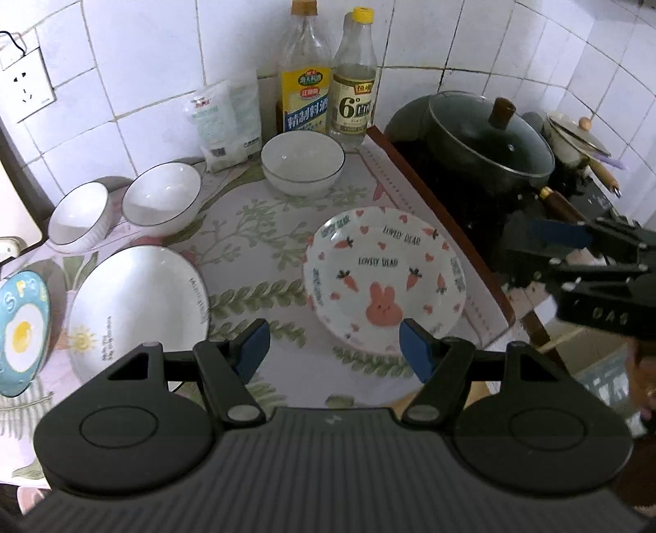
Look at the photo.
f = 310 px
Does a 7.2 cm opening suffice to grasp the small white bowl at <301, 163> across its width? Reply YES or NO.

NO.

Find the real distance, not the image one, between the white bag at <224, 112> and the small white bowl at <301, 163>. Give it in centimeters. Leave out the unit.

13.9

